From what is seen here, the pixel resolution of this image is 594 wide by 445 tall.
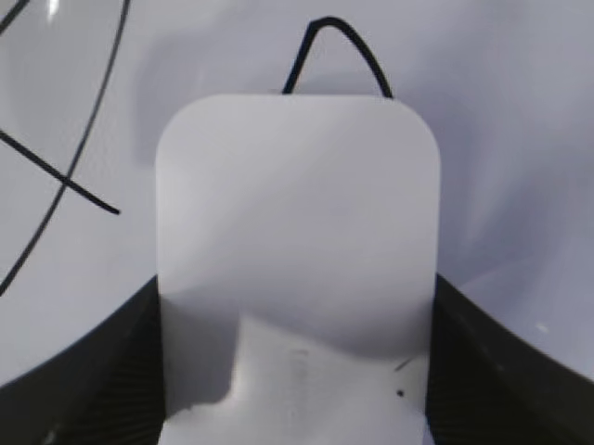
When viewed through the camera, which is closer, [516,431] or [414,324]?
[516,431]

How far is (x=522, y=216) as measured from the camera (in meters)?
0.128

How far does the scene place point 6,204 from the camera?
0.425 feet

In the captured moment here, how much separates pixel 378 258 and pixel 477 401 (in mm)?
33

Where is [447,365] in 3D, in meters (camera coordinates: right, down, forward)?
(0.030, 0.032, 0.092)

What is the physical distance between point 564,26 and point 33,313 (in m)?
0.167

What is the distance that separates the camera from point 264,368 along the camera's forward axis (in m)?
0.101

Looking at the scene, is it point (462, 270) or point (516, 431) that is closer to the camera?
point (516, 431)

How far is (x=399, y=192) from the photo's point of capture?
0.323ft

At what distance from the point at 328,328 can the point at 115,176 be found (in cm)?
7.2

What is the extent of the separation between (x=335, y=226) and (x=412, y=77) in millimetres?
48

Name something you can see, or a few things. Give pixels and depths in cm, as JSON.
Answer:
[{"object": "eraser", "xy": [297, 233], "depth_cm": 9.9}]

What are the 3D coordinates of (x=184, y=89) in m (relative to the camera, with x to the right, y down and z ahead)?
(-0.030, -0.031, 0.120)

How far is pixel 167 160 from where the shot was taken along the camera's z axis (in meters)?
0.098

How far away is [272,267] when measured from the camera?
0.326ft

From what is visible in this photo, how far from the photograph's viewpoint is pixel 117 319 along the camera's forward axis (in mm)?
91

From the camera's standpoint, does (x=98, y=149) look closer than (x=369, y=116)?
No

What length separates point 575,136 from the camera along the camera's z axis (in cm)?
12.2
